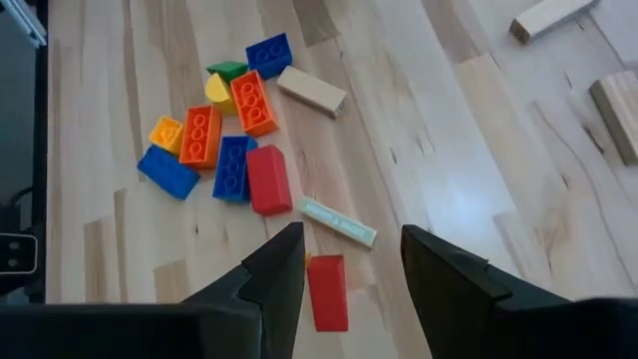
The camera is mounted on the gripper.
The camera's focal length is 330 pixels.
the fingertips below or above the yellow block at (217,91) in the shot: Below
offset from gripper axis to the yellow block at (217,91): Left by 12 centimetres, up by 3 centimetres
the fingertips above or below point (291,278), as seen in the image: Above
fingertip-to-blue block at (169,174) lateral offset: Left by 17 centimetres
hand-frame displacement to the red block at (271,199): Left by 6 centimetres, down by 6 centimetres, forward by 17 centimetres
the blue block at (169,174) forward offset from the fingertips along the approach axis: 22 centimetres
